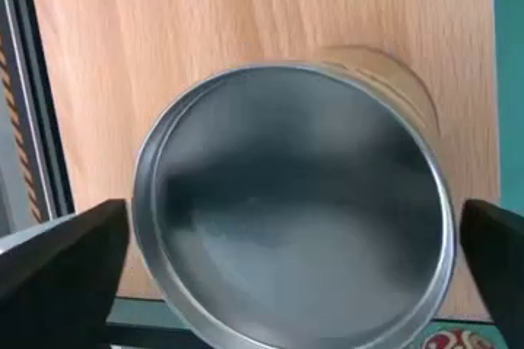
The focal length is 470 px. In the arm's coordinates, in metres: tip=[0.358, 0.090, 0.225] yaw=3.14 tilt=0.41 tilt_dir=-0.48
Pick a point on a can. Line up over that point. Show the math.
Can: pixel (294, 208)
Where the gripper would land: (301, 215)
Offset right in the image ~ -0.002 m
Offset up in the image ~ 0.001 m
Image right, in the arm's axes = (cos(yaw), sin(yaw)) = (cos(3.14), sin(3.14)) = (-1.000, 0.002)
Image up, in the arm's axes = (-sin(yaw), cos(yaw)) = (-0.002, -1.000)
Move = offset right * image right + offset up * image up = -0.002 * (-1.000, 0.002) + 0.001 * (-0.002, -1.000) = (0.002, -0.001) m
Target = tip + move = (0.358, 0.090) + (0.002, -0.001) = (0.360, 0.089) m
Length of the move = sqrt(0.002**2 + (-0.001)**2) = 0.002 m
Already lined up (within 0.02 m)? 0.002 < 0.02, so yes
